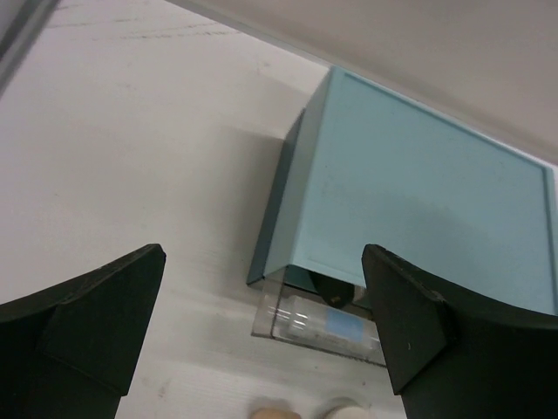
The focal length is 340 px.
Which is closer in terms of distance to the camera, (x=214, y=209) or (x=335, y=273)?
(x=335, y=273)

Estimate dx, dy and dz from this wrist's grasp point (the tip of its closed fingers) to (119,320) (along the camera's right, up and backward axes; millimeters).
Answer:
(-44, -17, 44)

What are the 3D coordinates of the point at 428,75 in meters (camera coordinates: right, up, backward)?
(0.271, 0.255, -0.623)

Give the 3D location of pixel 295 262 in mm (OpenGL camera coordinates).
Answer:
(12, -40, -287)

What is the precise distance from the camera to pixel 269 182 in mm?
491

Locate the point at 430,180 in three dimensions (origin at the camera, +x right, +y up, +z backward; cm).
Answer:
(16.3, 3.7, -37.1)

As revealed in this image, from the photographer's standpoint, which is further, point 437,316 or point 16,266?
point 16,266

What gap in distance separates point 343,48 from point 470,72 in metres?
0.23

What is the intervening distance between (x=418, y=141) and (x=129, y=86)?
386 millimetres

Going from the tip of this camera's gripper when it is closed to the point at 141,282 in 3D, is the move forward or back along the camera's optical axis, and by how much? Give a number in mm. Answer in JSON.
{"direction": "back", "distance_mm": 27}

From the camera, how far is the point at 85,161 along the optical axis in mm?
419

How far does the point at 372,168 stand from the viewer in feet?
1.15

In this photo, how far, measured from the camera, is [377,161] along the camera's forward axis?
0.35 metres

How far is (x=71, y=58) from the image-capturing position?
456 mm

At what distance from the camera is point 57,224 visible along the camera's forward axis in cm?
38.6

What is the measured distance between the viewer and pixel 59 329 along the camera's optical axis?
0.08 m

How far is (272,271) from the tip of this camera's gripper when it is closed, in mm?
183

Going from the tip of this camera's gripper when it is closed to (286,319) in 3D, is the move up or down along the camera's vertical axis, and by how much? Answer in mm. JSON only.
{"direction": "down", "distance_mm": 79}

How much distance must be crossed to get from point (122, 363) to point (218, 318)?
31.2 centimetres

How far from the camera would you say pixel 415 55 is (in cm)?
58.9

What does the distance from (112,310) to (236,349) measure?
33.1 centimetres

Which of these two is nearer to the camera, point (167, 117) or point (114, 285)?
point (114, 285)

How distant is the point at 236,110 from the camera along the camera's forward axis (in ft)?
1.68

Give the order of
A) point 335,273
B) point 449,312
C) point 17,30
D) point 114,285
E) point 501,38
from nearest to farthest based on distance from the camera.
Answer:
1. point 449,312
2. point 114,285
3. point 335,273
4. point 17,30
5. point 501,38

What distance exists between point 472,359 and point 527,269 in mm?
390

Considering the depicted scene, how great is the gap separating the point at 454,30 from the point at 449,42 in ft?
0.07

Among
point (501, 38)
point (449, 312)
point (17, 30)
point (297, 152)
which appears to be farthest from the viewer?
point (501, 38)
